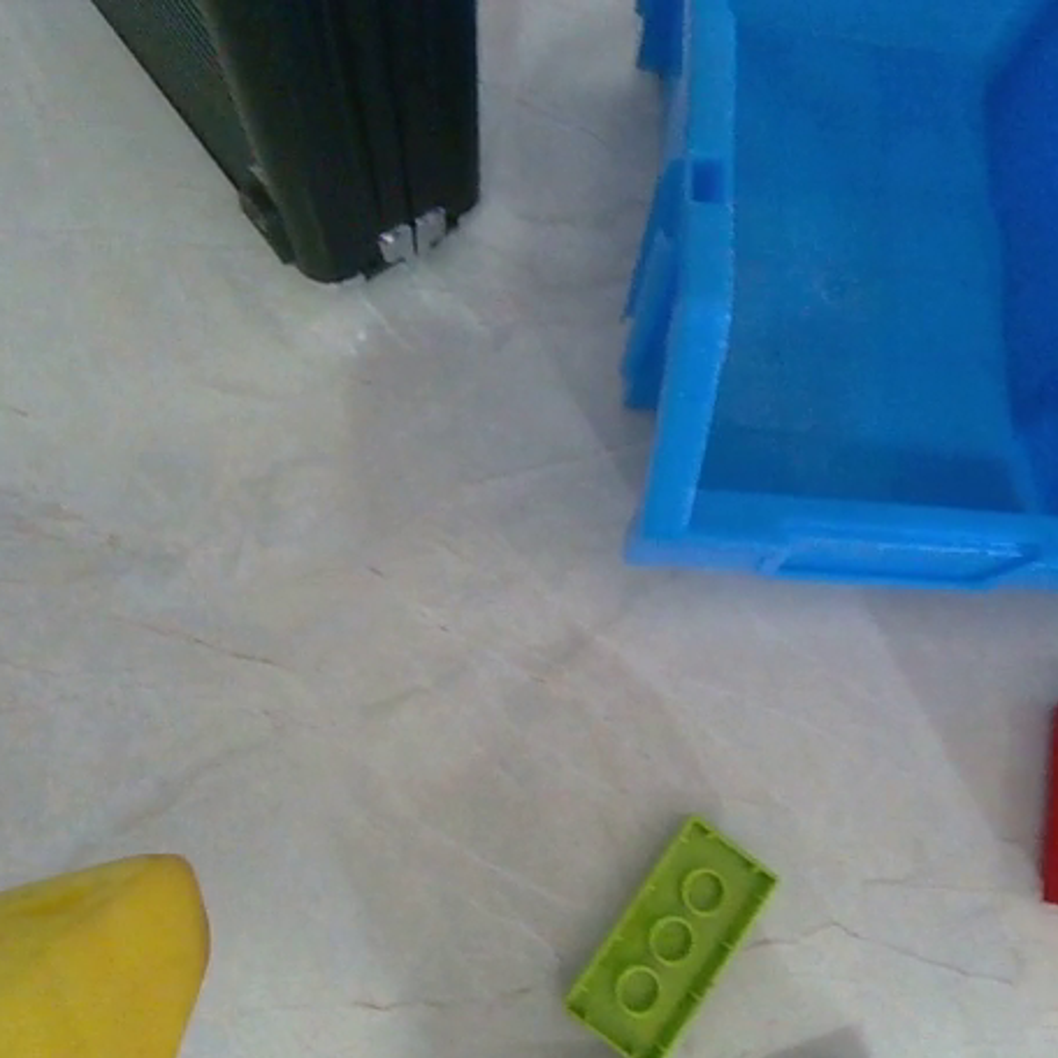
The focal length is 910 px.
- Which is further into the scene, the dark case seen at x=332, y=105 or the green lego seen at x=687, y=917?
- The green lego.
